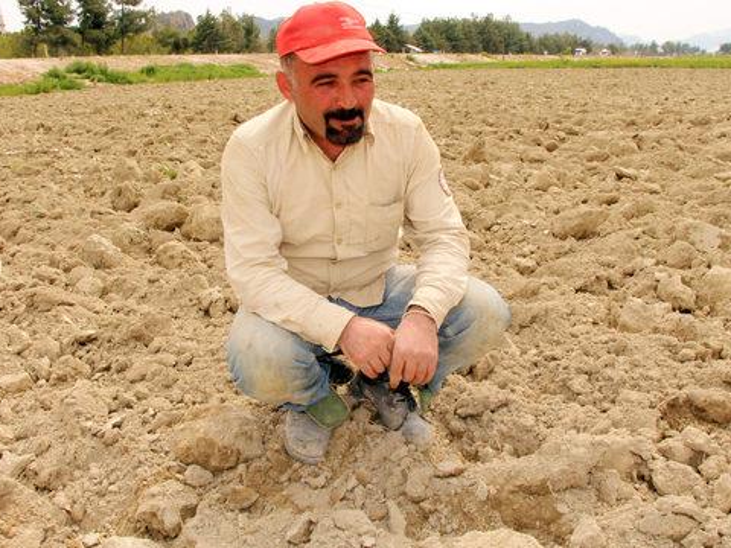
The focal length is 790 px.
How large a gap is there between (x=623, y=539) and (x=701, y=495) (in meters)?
0.32

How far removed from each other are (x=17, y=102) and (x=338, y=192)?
10.5m

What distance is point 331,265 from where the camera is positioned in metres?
2.45

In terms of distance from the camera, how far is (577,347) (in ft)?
9.55

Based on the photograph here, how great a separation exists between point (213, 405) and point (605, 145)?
4.79 m

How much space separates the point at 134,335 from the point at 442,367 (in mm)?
1335

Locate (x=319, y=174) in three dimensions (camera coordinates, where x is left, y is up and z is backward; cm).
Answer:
(14, 29, -230)

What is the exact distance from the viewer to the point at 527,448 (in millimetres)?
2391

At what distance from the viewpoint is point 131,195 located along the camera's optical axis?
4.99m

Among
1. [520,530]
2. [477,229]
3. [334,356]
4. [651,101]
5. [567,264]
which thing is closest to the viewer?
[520,530]

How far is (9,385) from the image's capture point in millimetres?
2746

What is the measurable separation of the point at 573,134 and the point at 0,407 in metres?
5.95

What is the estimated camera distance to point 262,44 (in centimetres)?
4981

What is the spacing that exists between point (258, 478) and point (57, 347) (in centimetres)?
121

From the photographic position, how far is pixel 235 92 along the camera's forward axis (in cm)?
1320

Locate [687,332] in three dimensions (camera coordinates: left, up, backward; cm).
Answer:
(-119, -22, -293)

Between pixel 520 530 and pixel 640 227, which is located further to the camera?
pixel 640 227

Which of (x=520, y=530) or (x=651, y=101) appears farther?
(x=651, y=101)

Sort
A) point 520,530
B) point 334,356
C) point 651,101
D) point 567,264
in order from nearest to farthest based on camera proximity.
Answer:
point 520,530 < point 334,356 < point 567,264 < point 651,101

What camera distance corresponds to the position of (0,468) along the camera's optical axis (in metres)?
2.31

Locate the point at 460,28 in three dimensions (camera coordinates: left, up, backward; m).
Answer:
(-8.62, 22.28, -71.69)

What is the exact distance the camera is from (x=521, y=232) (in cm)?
446

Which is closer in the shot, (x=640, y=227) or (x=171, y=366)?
(x=171, y=366)
